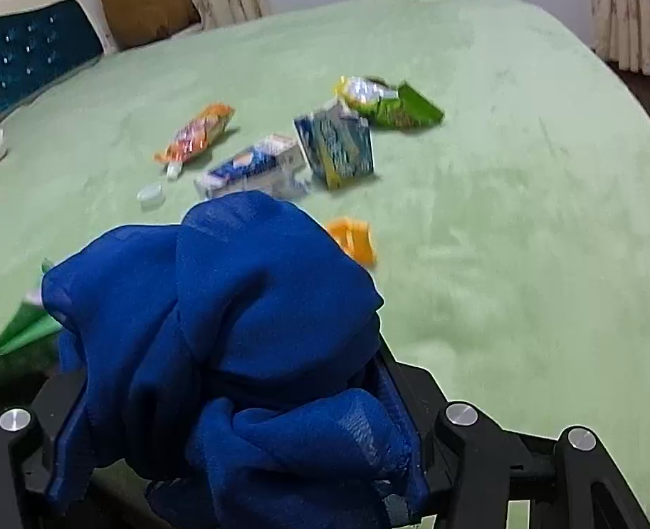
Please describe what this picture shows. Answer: A black gripper with a bunched blue cloth is seen above a pale green surface, on which several colourful packets, a blue and white box, a small whitish cap and an orange object are lying.
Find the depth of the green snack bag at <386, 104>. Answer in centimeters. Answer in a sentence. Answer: It's roughly 50.8 cm from the lens.
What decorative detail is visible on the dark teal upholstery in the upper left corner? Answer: It has a tufted surface dotted with small, shiny buttons.
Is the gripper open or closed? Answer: Partly open, with fabric between its jaws
